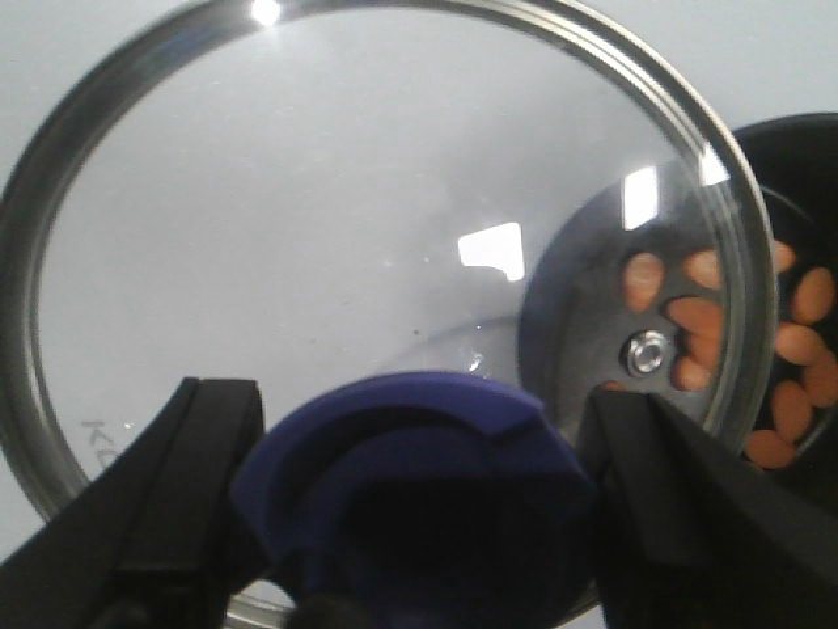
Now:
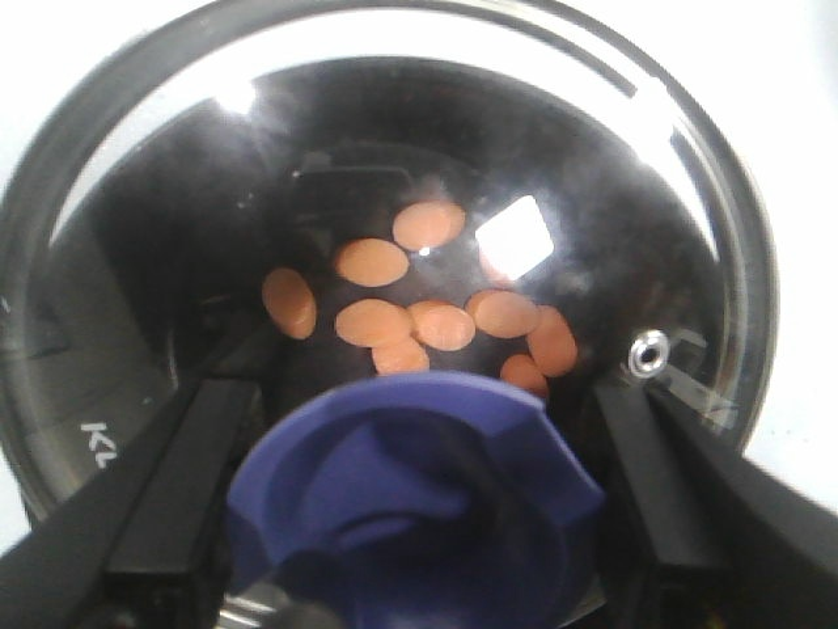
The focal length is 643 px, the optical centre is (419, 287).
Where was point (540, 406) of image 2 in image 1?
on the gripper
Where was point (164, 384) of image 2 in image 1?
[569, 324]
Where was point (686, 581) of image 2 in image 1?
on the gripper
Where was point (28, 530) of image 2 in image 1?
hidden
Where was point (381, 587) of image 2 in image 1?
moved
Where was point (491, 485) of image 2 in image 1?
moved
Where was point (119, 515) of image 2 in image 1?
on the gripper
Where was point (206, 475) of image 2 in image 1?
on the gripper
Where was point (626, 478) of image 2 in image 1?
on the gripper
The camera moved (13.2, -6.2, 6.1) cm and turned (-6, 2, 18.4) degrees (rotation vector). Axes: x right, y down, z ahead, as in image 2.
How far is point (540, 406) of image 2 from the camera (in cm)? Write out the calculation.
Match in image 1: it moves with the camera, so can't triangulate
Estimated depth ≈ 9.5 cm
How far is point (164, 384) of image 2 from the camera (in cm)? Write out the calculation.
Match in image 1: (569, 324)
Lens distortion: small
With the camera's turn undone = (569, 324) rotated by (6, -2, -18.4) degrees = (540, 212)
Parallax in x = 540 − 164 = 376 px
Pixels from centre = 540 − 419 = 121 px
Depth = (focal length × move right − pixels from centre × move ahead) / parallax = (643 × 13.2 − 121 × 6.1) / 376 = (8487.6 − 738.1) / 376 = 7749.5 / 376 = 20.6 cm
